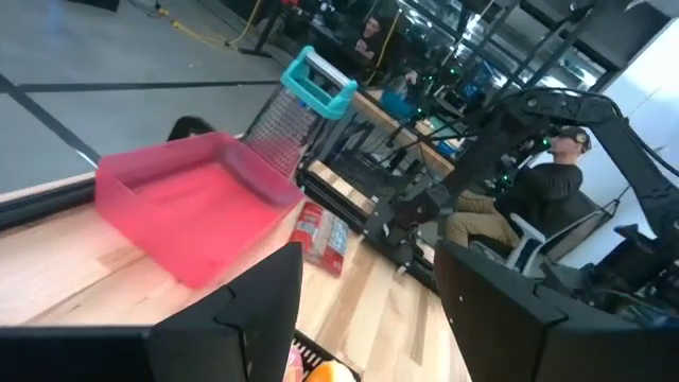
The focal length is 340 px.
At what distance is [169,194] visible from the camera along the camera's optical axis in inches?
19.91

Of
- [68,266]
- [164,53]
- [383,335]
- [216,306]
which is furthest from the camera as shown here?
[164,53]

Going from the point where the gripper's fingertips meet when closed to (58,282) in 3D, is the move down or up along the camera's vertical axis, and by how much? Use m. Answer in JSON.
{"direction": "down", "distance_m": 0.066}

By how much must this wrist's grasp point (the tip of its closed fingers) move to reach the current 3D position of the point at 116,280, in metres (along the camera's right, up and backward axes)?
(-0.251, -0.073, -0.253)

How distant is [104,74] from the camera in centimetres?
229.6

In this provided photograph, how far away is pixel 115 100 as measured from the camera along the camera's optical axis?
84.56 inches

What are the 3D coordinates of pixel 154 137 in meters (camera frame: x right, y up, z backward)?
(-1.143, 0.350, -2.082)

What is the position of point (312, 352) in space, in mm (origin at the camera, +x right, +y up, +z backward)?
(-32, -174, -377)

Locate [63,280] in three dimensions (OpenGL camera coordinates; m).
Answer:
(-0.273, -0.084, -0.333)

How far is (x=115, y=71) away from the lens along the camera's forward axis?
2398 mm

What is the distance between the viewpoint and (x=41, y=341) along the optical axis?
1.35 inches

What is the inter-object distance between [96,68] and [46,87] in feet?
1.653

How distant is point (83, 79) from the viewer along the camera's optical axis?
6.949 feet

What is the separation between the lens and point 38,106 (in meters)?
1.729

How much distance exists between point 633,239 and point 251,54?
16.343ft

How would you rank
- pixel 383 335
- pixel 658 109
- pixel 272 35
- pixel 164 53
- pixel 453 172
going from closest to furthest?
pixel 383 335 → pixel 453 172 → pixel 164 53 → pixel 658 109 → pixel 272 35

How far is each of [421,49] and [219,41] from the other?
2.507 m

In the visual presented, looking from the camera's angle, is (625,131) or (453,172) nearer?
(625,131)

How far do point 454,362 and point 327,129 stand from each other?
0.470 meters

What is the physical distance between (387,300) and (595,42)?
486.9 cm

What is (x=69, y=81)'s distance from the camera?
2034mm

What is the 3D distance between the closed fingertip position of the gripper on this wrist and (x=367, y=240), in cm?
62.5

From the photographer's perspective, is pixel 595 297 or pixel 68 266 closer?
pixel 68 266

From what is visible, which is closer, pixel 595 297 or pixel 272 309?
pixel 272 309

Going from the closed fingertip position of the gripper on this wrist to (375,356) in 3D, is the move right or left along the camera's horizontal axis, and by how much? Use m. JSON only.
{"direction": "right", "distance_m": 0.038}

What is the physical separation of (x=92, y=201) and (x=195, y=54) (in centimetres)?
364.5

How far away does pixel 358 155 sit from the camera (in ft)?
10.968
